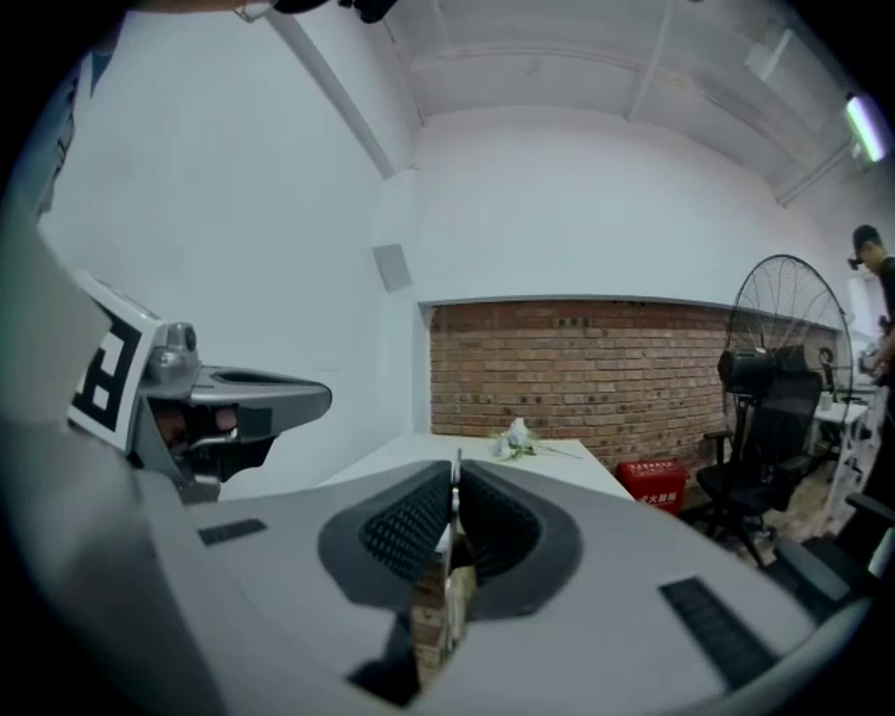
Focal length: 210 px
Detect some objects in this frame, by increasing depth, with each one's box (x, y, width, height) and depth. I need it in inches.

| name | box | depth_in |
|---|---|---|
| white flower | [491, 435, 21, 25] | 26.5 |
| white flower | [506, 418, 24, 30] | 27.1 |

